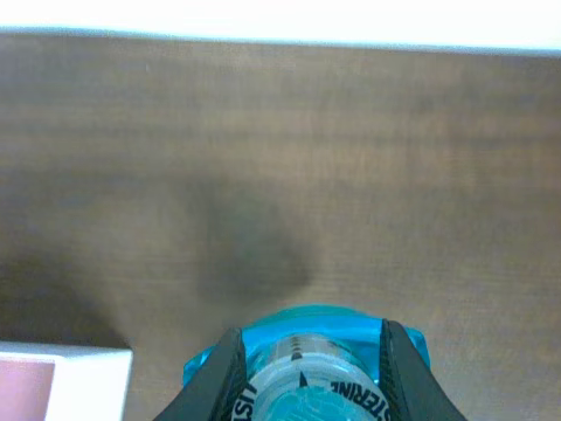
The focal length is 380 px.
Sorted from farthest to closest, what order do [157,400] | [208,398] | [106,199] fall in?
[106,199] → [157,400] → [208,398]

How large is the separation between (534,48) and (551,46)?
1.6cm

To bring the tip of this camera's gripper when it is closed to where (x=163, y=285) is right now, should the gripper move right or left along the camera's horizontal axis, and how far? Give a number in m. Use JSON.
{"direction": "left", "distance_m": 0.093}

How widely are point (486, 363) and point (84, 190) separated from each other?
347 mm

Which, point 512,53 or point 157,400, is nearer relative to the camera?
point 157,400

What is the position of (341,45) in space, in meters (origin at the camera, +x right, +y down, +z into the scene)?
(0.060, -0.162, 0.367)

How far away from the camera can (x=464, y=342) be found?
281 mm

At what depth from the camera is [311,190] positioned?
31.9 cm

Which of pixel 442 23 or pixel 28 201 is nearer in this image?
pixel 28 201

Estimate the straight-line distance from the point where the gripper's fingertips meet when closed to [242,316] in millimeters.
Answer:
201

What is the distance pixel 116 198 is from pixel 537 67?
410 mm

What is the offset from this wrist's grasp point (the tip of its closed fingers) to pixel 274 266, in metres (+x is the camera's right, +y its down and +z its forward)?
(-0.008, 0.009, 0.205)

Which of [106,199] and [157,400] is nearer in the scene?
[157,400]

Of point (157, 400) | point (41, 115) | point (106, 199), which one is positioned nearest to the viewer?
point (157, 400)

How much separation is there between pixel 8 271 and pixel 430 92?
390 millimetres

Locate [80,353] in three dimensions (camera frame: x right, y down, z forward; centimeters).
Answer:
(-11.6, 8.3, 22.1)

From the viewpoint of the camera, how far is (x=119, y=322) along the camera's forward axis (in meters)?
0.288

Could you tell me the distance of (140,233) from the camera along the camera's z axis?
1.016 ft

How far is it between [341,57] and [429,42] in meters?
0.092

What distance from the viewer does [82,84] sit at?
357 millimetres

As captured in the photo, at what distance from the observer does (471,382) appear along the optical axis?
272 millimetres

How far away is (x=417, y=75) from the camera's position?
355 millimetres

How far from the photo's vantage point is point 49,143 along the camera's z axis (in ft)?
1.107

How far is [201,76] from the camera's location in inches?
14.04

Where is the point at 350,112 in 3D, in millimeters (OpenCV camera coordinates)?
(63, -89, 342)

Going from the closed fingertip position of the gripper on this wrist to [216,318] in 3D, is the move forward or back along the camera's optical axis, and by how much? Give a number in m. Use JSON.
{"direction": "forward", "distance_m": 0.193}

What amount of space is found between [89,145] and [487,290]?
0.354 meters
